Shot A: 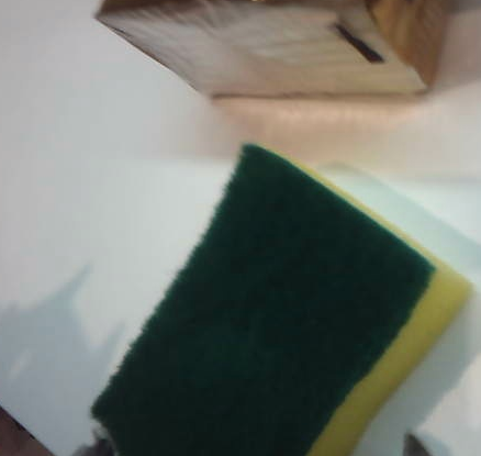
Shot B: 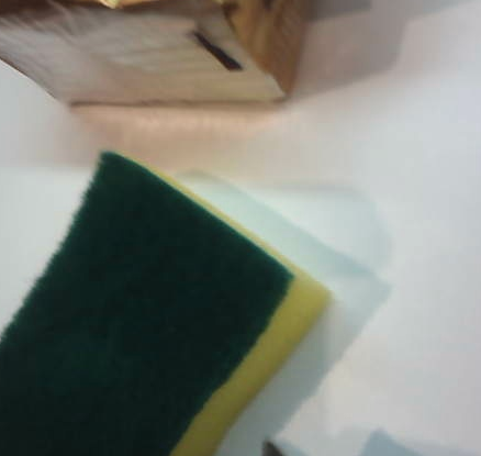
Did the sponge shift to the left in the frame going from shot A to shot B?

yes

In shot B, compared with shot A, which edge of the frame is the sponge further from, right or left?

right

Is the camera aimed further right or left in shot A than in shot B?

left

